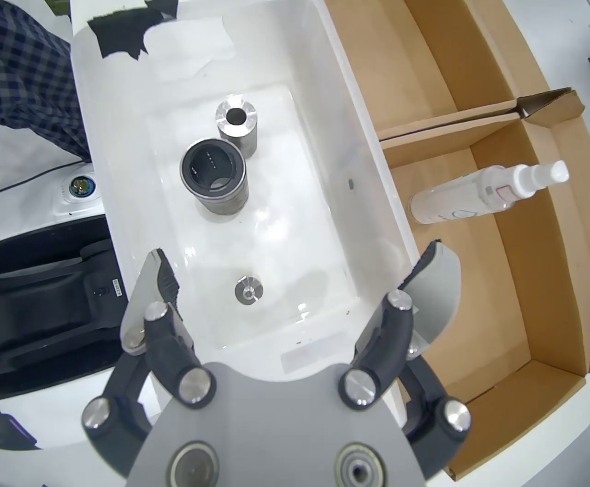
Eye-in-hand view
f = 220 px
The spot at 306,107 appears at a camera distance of 243 mm.
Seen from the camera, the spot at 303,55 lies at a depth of 208 mm.
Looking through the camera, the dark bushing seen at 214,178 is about 235 mm away.
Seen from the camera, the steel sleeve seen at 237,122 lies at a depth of 204 mm.
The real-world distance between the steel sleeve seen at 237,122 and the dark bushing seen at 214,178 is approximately 63 mm.
